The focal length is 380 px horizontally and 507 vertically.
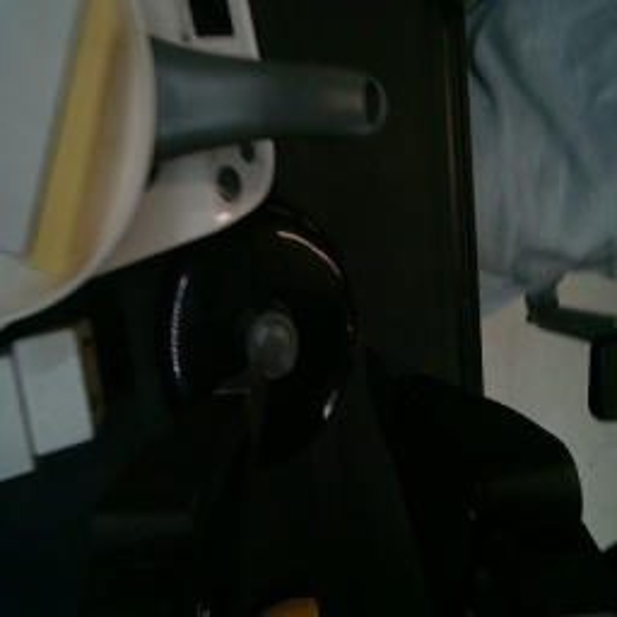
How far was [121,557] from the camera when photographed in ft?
0.225

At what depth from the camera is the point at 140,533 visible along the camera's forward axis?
0.069 m

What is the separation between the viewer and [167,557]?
69 mm

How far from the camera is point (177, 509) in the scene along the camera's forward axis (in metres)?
0.070

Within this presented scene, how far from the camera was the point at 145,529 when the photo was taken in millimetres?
69

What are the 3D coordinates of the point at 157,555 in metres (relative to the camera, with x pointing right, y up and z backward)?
(-0.028, -0.034, -0.069)

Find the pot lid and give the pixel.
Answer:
(266, 338)

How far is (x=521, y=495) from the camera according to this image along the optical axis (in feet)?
0.233

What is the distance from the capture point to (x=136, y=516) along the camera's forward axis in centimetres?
6.9

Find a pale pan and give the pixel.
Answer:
(119, 155)

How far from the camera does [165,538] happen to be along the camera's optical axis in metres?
0.069

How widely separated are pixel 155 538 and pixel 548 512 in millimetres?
74

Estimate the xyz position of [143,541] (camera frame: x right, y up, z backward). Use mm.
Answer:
(-30, -32, -69)
